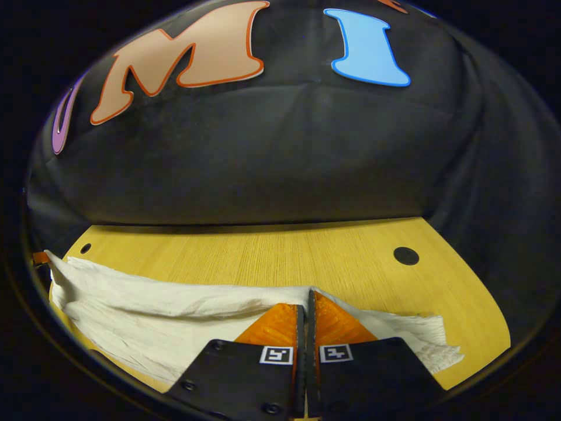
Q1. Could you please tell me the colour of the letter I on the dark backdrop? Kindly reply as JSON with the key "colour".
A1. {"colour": "blue"}

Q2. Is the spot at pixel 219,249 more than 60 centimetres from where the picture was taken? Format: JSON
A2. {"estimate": false}

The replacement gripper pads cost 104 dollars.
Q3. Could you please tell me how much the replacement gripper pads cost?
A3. The replacement gripper pads cost 104 dollars.

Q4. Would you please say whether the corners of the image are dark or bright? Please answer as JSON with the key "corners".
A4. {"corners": "dark"}

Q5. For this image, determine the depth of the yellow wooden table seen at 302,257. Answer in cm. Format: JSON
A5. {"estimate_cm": 33.2}

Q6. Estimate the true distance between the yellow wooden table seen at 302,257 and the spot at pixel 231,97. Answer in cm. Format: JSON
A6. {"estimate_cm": 32.4}

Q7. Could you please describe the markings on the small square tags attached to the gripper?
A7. The small square tags have black-and-white, blocky marker patterns on them.

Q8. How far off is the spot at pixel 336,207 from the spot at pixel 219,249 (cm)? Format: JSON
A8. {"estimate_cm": 26.1}

